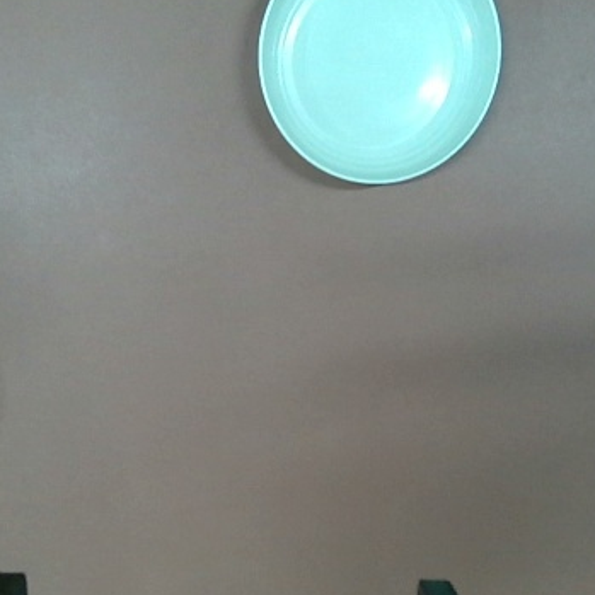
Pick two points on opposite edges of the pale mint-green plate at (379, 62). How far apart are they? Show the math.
True span ~ 19.9 cm
Opposite edges: (258, 68), (500, 68)
Span in the image = 500 - 258 = 242 px
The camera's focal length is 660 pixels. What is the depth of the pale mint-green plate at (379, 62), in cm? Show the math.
Depth = focal length * true span / span in the image = 660 * 19.9 / 242 = 54.3 cm
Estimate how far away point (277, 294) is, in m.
0.60
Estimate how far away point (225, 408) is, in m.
0.63
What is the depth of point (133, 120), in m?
0.56
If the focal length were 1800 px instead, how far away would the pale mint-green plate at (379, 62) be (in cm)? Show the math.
Depth = focal length * true span / span in the image = 1800 * 19.9 / 242 = 148.0 cm
